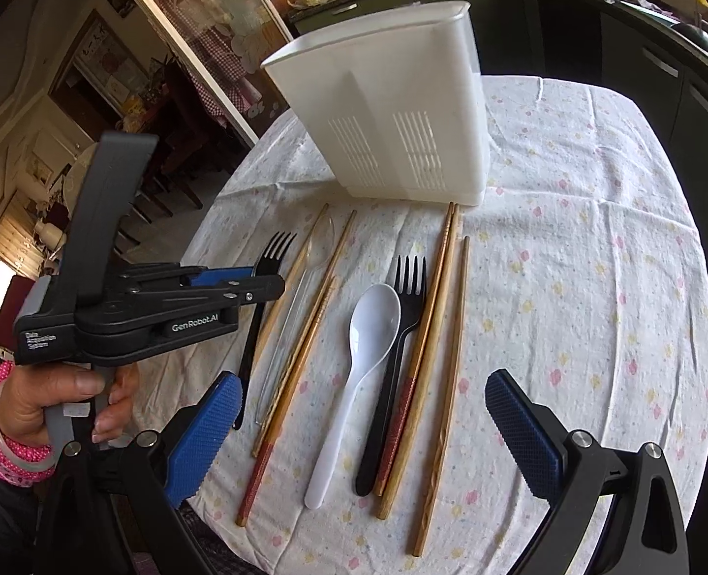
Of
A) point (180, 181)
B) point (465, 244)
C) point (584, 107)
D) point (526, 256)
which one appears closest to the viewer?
point (526, 256)

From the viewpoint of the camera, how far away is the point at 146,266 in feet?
0.574

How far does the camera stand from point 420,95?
154 millimetres

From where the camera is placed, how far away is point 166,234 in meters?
2.064

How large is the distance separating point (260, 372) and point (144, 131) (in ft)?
7.039

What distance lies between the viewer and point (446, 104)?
5.98 inches

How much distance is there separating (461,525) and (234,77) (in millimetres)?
1540

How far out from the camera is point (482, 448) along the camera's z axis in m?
0.151

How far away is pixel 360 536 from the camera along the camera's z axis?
0.486 feet

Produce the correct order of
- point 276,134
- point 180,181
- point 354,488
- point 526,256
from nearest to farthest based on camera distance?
point 354,488 → point 526,256 → point 276,134 → point 180,181

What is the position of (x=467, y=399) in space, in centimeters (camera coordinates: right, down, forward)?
(7.0, 6.9, 17.0)

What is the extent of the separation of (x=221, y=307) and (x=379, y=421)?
119 mm

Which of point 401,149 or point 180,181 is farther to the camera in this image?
point 180,181

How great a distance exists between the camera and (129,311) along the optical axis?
0.102 meters

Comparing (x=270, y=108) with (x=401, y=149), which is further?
(x=270, y=108)

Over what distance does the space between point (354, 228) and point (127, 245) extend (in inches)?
121.48

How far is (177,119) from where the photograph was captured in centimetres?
166.9

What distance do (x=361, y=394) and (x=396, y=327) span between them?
5.2cm

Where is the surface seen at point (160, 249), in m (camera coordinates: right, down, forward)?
(-1.490, -0.298, 1.988)

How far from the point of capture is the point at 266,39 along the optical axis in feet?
3.607

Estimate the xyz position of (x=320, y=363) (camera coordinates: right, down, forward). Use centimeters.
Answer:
(-2.5, 5.7, 22.1)

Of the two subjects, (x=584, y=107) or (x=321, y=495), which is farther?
(x=584, y=107)

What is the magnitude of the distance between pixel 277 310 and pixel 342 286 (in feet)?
0.204
